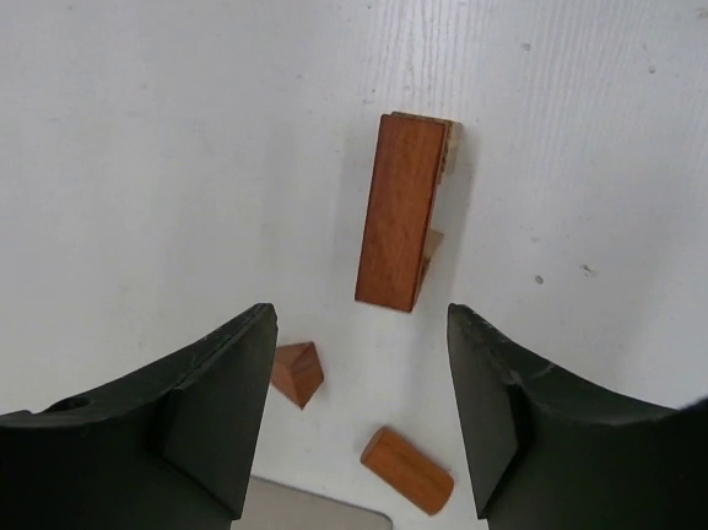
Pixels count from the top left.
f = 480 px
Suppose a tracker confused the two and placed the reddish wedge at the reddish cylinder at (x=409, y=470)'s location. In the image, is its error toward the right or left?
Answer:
right
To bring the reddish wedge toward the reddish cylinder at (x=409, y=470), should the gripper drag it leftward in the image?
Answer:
no
